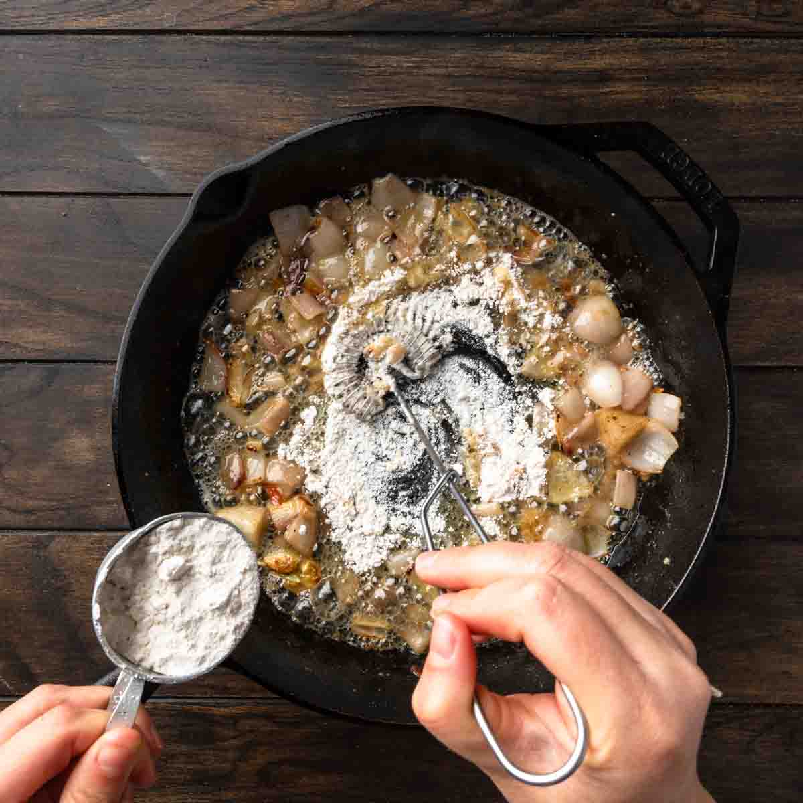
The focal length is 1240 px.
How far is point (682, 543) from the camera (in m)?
0.612
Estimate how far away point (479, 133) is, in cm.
58.2
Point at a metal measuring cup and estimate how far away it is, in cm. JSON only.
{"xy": [134, 674], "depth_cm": 51.7}
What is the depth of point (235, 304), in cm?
61.6
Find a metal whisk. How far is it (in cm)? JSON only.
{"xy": [447, 478], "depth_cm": 57.1}
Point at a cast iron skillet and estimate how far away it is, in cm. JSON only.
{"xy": [517, 175], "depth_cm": 60.5}
